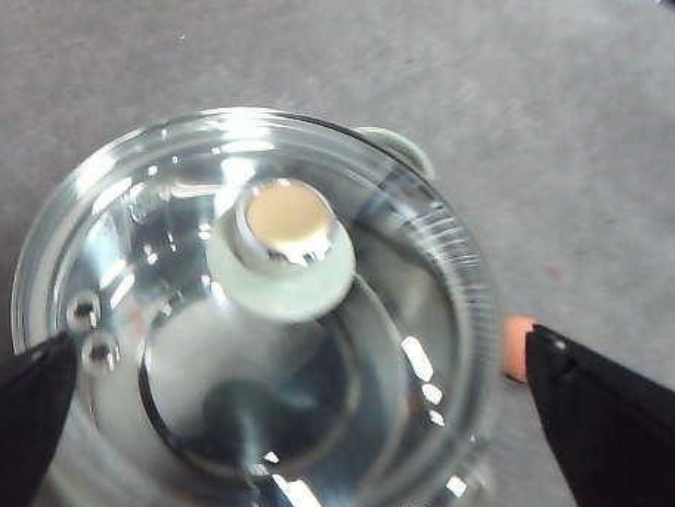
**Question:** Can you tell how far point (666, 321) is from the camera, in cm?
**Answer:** ~55.2cm

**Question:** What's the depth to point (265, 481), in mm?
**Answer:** ~370mm

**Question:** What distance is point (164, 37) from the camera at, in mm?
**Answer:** ~619mm

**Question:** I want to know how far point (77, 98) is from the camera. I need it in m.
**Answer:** ~0.556m

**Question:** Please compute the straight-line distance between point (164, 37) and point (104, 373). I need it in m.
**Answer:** ~0.385m

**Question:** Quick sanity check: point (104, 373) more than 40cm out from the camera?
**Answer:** No

